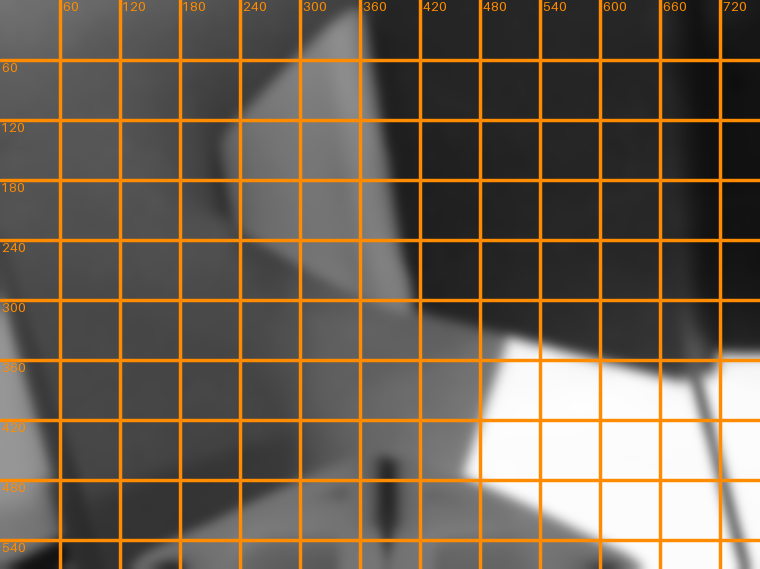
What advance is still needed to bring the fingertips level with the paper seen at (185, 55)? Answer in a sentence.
In the pointing direction, the distance still to close between the jaws and the paper seen at (185, 55) is 3.8 cm.

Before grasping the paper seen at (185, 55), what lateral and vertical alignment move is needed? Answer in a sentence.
The lateral and vertical move bringing the gripper in line with the paper seen at (185, 55) is 3.3 cm left and 5.5 cm up.

